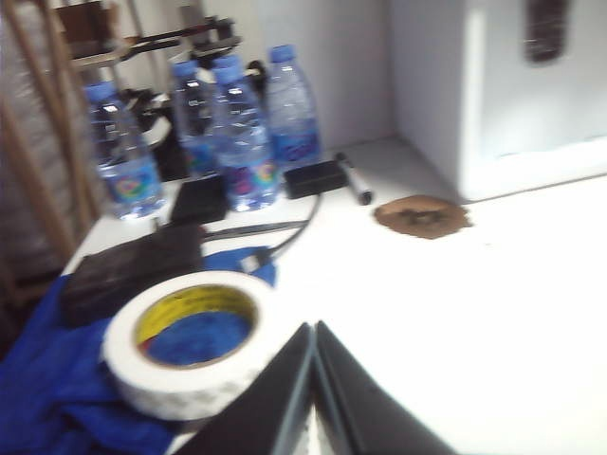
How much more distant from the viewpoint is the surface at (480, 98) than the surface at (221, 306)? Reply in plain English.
Depth difference is 0.062 m.
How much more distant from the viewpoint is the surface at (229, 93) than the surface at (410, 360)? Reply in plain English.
Depth difference is 0.181 m.
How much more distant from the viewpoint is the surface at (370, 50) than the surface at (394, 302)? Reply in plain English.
Depth difference is 0.256 m.
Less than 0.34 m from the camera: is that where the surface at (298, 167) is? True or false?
false
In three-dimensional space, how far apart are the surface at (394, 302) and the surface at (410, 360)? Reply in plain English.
Roughly 0.060 m.
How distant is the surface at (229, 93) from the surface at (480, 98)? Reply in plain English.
I get 0.259 m.
